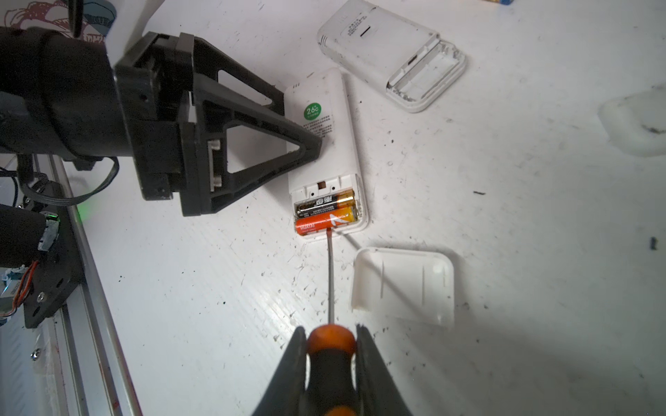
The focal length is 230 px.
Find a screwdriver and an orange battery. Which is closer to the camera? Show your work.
Screwdriver: at (331, 341), depth ≈ 8.4 cm
Orange battery: at (322, 221), depth ≈ 15.6 cm
Depths: 8.4 < 15.6
Answer: screwdriver
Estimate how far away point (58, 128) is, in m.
0.116
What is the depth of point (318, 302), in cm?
15.4
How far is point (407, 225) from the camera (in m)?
0.149
